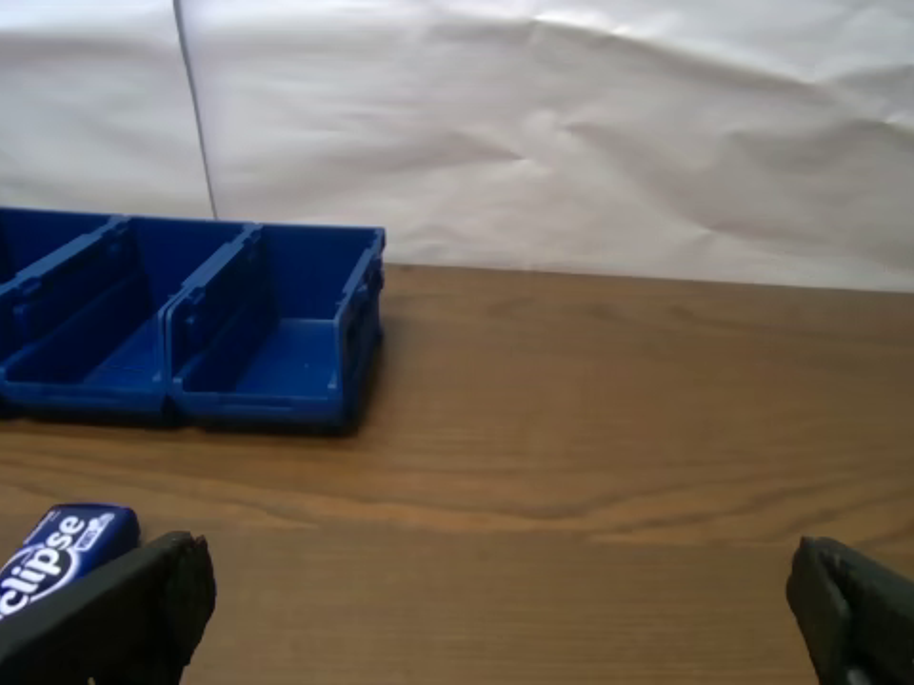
Question: Which image half, left or right, should the arm drop a lid in so it shares a side with the part of the tray seen at (273, 408)?
Answer: left

Question: Rotate the picture 90 degrees anticlockwise: which edge, bottom or top, is the blue pack seen at (35, 569) now closer to?
Answer: bottom

Question: If the gripper moved sideways into the blue pack seen at (35, 569), which side of the gripper, right or left, would trail behind the contact, as the camera sees it?
Answer: right

